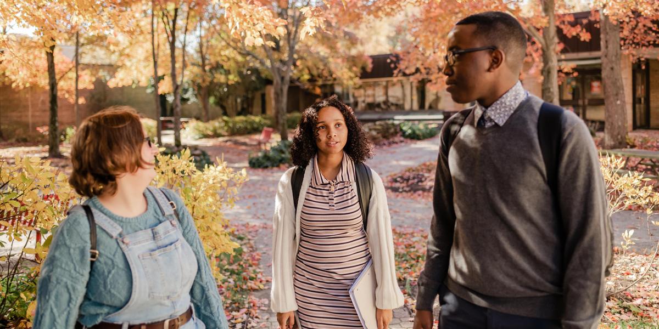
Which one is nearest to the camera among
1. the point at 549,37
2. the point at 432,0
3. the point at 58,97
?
the point at 432,0

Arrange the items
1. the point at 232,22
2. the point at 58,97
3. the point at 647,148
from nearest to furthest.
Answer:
the point at 232,22 → the point at 647,148 → the point at 58,97

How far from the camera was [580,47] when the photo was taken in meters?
21.4

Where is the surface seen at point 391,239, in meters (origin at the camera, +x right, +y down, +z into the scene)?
(0.37, 0.45, 3.18)

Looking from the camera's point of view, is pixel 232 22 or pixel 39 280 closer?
pixel 39 280

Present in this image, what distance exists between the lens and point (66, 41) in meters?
15.3

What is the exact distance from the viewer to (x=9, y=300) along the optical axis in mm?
3902

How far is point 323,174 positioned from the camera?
3338 millimetres

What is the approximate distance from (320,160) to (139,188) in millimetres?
1436

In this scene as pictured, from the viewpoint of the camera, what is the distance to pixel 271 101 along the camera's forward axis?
37.3 m

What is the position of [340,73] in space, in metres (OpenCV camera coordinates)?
(0.52, -4.18, 24.56)

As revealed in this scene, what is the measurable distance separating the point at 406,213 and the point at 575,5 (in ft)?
54.3

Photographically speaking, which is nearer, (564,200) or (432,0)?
(564,200)

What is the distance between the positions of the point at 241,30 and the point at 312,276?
2.99 m

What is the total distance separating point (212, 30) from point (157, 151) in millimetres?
21081

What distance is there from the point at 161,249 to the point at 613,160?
432 centimetres

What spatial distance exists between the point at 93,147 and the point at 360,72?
83.0 feet

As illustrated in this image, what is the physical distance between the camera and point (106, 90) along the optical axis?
3228cm

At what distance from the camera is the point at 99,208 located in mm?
2068

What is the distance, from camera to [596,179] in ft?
5.72

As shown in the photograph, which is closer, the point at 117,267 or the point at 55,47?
the point at 117,267

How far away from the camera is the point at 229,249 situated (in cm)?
426

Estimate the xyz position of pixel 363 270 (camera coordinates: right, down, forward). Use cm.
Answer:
(20, 63, 318)
